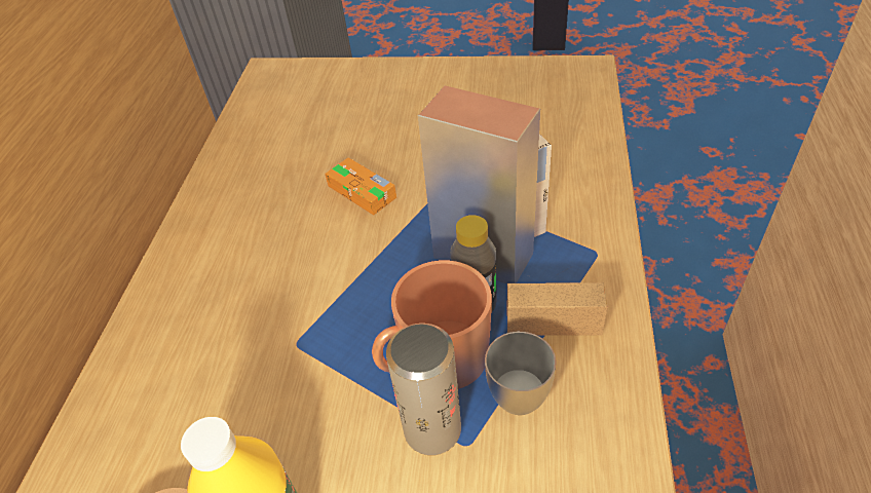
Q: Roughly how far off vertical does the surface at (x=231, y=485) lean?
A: 25 degrees
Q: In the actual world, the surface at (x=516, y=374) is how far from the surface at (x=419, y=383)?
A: 0.162 m
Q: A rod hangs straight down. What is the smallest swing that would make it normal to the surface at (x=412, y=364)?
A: 0 degrees
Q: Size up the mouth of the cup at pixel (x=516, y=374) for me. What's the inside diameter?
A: 0.060 m
